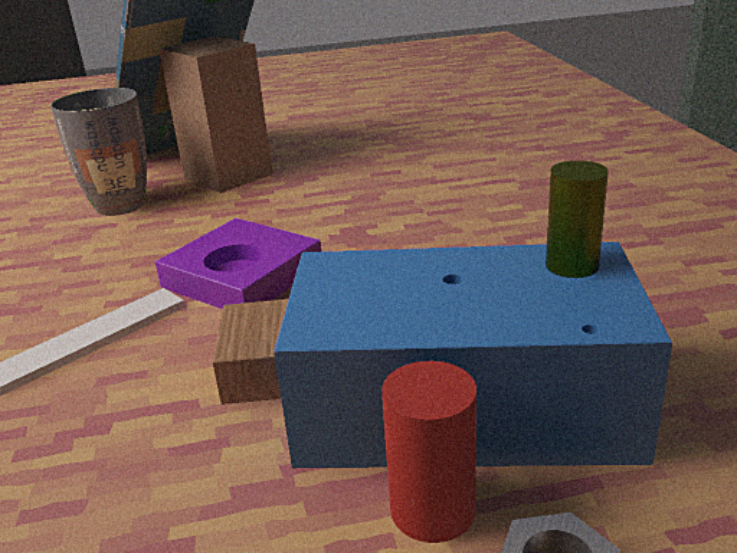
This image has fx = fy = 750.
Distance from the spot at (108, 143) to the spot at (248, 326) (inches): 10
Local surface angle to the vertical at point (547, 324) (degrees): 90
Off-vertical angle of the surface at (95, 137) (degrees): 2
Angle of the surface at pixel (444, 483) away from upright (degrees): 0
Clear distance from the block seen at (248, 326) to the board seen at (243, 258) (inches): 1
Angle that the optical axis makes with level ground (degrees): 29
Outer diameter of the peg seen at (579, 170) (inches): 1
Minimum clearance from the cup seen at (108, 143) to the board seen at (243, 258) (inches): 4
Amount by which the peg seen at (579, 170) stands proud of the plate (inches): 2
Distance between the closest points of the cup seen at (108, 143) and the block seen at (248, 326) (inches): 9
